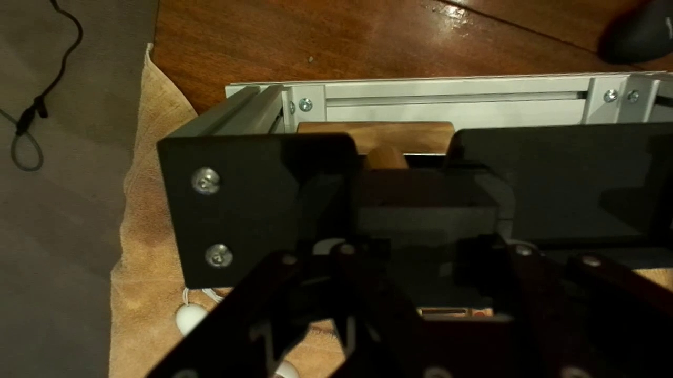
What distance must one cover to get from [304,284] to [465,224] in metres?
0.062

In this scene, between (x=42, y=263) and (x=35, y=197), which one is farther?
(x=42, y=263)

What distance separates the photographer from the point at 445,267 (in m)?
0.143

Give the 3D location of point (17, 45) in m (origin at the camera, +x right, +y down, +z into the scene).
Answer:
(-0.910, -0.411, 1.093)

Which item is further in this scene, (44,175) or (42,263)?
(42,263)

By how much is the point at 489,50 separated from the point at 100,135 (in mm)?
1195

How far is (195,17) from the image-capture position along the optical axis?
0.397m

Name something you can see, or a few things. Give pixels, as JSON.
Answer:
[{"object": "wooden roller", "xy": [405, 135]}]

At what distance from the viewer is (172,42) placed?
0.405 meters

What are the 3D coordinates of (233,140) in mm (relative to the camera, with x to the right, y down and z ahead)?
(-48, -23, 176)

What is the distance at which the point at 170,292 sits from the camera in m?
0.500

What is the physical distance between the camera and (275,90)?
344mm

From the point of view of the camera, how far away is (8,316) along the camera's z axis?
145.7 cm

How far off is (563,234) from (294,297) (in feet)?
0.514

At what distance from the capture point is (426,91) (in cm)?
39.2

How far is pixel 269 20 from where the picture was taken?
15.76 inches

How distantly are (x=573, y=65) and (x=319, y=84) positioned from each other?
0.285 m
